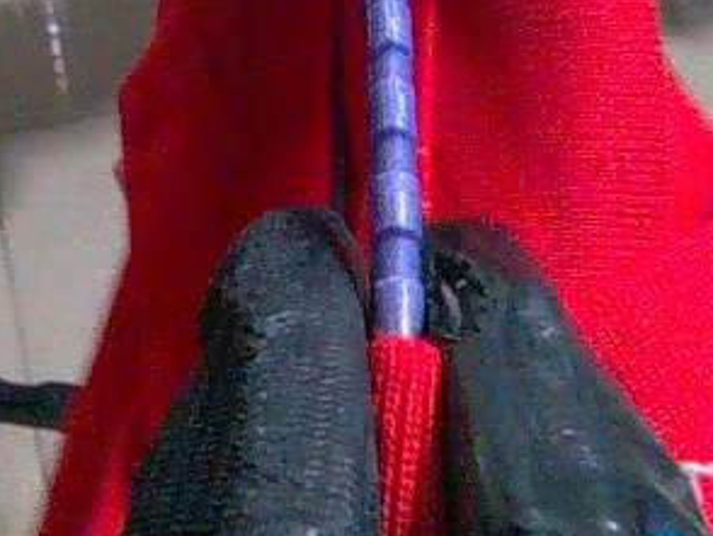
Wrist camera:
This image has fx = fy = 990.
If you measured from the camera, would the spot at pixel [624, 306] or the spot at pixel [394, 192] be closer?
spot at pixel [394, 192]
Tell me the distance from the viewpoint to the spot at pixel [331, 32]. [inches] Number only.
5
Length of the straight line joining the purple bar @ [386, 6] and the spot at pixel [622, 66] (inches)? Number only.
1
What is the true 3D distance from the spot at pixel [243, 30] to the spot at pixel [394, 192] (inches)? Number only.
3
